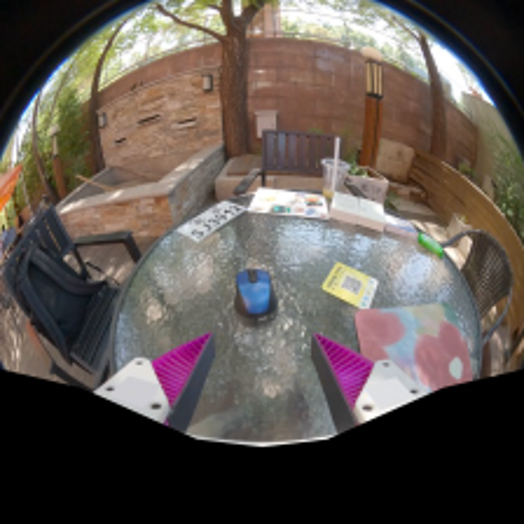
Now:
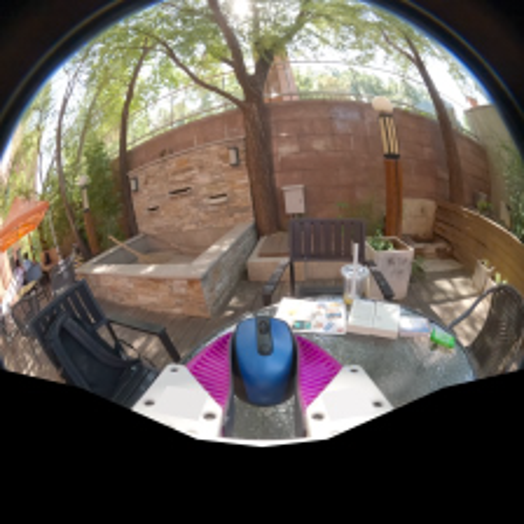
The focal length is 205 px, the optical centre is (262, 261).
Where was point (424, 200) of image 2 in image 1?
[402, 145]
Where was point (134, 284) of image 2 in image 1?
[101, 213]
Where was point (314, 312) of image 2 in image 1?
[293, 200]
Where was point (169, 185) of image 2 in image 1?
[138, 115]
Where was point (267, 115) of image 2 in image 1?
[247, 48]
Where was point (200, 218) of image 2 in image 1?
[167, 144]
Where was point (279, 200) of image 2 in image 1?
[251, 123]
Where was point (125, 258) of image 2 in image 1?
[91, 193]
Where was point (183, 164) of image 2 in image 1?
[153, 94]
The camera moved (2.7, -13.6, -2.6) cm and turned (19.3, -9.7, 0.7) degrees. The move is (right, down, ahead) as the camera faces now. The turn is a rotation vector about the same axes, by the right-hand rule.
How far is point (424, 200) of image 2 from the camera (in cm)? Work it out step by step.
Match in image 1: (402, 145)
Lens distortion: too large to triangulate
Depth ≈ 250.8 cm
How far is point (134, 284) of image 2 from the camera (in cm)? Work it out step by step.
Match in image 1: (101, 213)
Lens distortion: too large to triangulate
Depth ≈ 189.2 cm
